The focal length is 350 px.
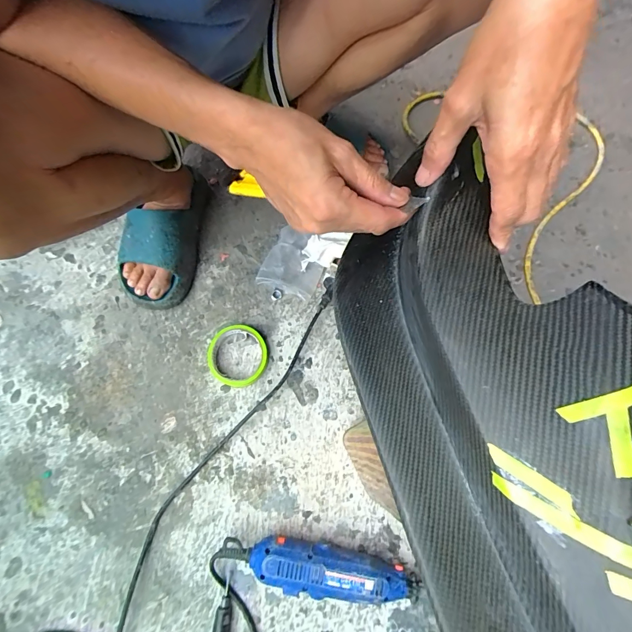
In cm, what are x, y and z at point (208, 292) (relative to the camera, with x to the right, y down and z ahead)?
(-17.9, -3.9, 57.5)

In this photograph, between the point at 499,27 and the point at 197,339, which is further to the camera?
the point at 197,339

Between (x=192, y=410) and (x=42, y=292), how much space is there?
1.061ft

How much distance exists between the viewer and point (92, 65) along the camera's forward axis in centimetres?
25.9

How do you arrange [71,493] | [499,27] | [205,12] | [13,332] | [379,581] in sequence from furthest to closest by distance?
[13,332], [71,493], [379,581], [205,12], [499,27]

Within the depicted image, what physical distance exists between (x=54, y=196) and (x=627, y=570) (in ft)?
1.397

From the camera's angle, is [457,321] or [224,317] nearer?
[457,321]

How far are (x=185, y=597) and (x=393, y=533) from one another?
28.1 centimetres

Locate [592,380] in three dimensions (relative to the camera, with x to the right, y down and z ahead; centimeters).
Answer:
(16.9, 4.0, 21.5)

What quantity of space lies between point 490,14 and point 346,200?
0.119m

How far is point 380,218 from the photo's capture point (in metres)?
0.246

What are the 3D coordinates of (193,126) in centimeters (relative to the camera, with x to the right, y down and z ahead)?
(-9.1, -14.1, 25.8)

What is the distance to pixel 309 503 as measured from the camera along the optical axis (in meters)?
0.476

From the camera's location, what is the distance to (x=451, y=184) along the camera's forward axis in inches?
10.28

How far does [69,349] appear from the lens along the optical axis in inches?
20.93

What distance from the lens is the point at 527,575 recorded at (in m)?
0.207

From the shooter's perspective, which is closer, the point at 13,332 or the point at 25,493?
the point at 25,493

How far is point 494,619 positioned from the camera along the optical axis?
0.714ft

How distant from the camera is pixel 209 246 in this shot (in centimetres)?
60.5

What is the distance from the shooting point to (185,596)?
43.6 cm

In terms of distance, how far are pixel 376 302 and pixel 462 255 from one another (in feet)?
0.251

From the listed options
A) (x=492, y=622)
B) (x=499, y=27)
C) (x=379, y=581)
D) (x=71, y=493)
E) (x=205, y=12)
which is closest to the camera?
(x=499, y=27)

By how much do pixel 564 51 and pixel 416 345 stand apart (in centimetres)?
19.2
